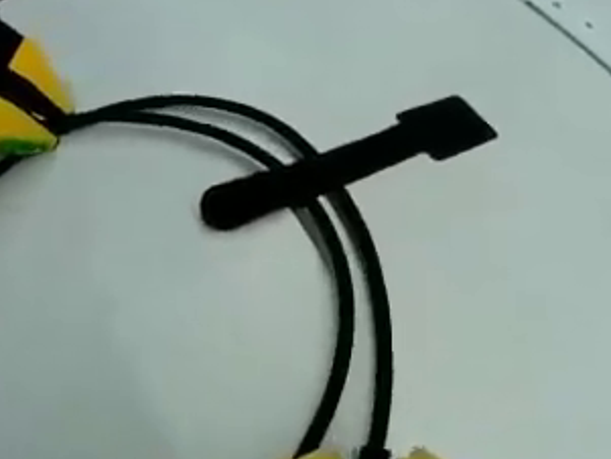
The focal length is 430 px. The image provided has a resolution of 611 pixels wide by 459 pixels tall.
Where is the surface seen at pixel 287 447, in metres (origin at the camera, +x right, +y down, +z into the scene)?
(-0.007, 0.068, 0.122)

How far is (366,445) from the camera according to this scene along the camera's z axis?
0.12 metres

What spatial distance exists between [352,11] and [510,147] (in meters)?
0.14

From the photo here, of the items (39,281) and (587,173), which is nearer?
(39,281)

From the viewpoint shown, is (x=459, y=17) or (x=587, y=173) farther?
(x=459, y=17)

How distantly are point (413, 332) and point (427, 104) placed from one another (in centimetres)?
12.0

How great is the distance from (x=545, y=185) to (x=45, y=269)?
22.6 centimetres

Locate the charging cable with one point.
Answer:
(378, 307)

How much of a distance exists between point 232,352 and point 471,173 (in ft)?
0.42

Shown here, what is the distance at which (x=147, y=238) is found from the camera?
16.1cm

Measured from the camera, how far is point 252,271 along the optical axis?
154 millimetres

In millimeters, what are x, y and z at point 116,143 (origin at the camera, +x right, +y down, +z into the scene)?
(-91, -41, 187)

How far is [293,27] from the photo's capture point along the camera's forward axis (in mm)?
240

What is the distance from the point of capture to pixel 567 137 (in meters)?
0.20

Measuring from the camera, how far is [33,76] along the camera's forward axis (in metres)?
0.17

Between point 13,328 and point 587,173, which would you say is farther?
point 587,173

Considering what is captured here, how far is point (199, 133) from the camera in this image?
0.19m

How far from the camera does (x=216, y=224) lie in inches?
6.39
